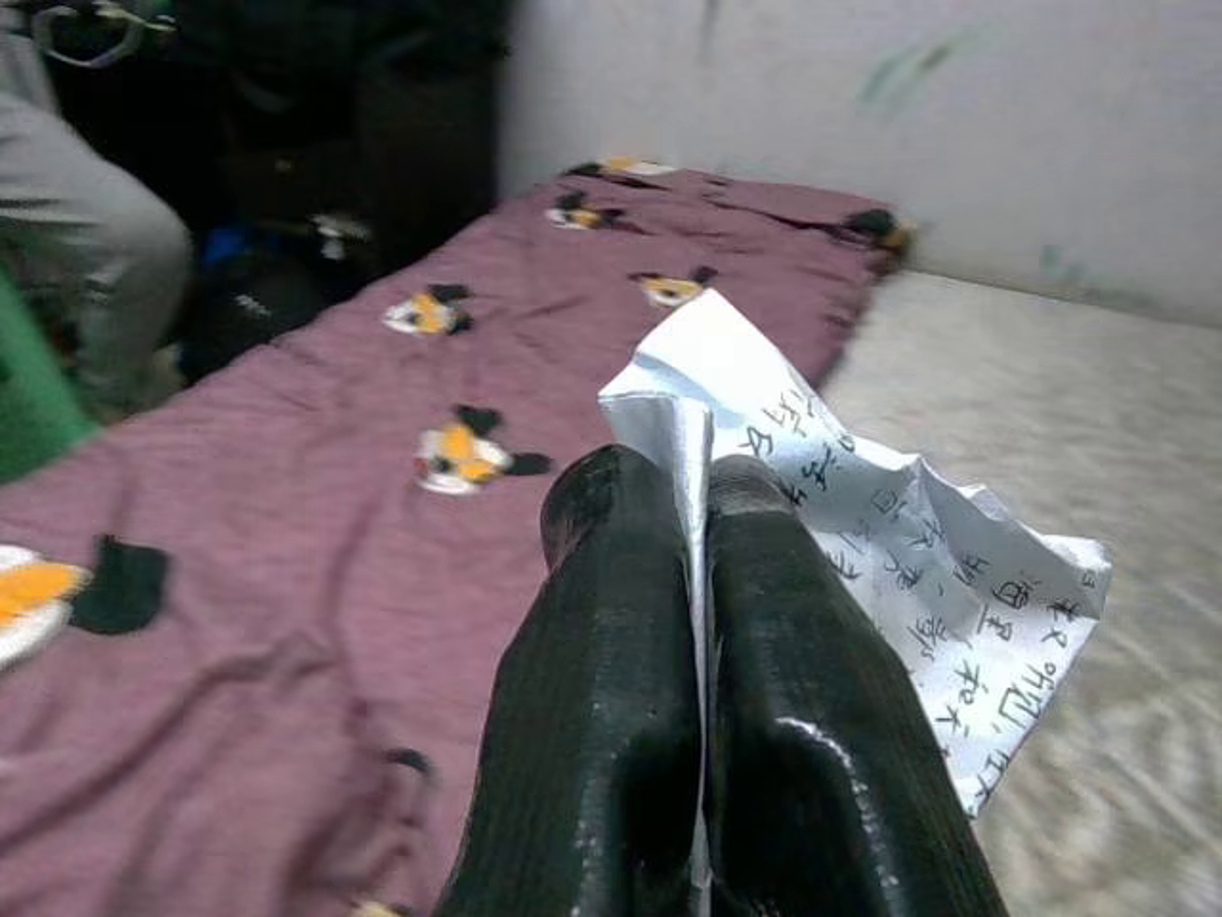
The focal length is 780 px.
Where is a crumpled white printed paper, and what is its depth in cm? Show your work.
Location: (860, 526)
Opposite edges: (686, 304), (1051, 697)
Span in the image = sqrt((1051 - 686)^2 + (697 - 304)^2) = 536 px
Actual span ≈ 7.8 cm
Distance from the camera = focal length * actual span / span in the image = 780 * 7.8 / 536 = 11.4 cm
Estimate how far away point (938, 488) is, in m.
0.114
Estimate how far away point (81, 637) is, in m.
0.541
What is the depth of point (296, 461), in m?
0.722
